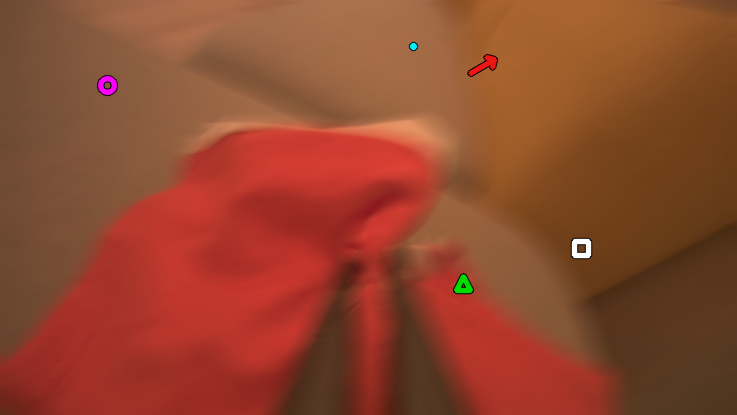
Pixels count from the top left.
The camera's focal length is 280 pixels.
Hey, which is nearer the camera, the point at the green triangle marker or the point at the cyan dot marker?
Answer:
point at the green triangle marker
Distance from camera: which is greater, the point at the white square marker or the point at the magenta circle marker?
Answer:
point at the white square marker
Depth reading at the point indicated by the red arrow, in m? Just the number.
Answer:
0.89
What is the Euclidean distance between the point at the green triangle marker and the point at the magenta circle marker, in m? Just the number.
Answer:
0.33
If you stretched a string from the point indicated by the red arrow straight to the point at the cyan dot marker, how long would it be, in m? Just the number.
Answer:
0.29
